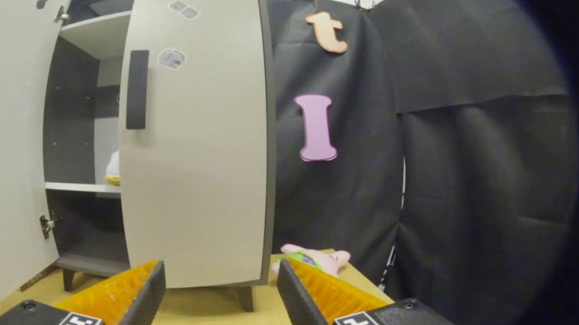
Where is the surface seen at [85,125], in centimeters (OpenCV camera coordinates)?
(-58.6, -13.8, 52.1)

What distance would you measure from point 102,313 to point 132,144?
0.363m

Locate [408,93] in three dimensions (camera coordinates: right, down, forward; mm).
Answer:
(586, -357, 1009)

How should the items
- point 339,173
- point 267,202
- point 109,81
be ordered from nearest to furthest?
point 267,202, point 109,81, point 339,173

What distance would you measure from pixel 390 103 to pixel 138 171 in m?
1.130

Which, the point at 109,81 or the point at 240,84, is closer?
the point at 240,84

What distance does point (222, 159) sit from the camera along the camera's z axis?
40.9 cm

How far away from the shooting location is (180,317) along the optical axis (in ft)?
1.289

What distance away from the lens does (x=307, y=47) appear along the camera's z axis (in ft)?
3.455

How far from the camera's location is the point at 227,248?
1.371 feet

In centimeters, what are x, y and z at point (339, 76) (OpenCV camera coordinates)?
(25.7, -44.6, 106.5)

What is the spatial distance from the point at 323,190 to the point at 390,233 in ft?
1.521

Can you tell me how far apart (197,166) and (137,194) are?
0.124 metres

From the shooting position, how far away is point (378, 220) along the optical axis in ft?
3.599

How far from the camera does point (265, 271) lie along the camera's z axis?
44.8cm

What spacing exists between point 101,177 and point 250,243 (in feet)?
1.791

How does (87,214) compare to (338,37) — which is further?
(338,37)

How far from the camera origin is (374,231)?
3.597ft

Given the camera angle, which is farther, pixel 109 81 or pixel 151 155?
pixel 109 81

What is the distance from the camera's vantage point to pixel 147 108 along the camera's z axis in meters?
0.353

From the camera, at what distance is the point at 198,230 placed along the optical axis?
0.399 meters

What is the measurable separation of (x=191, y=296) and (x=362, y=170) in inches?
34.92

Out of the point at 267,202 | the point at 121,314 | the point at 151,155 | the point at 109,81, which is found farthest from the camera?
the point at 109,81
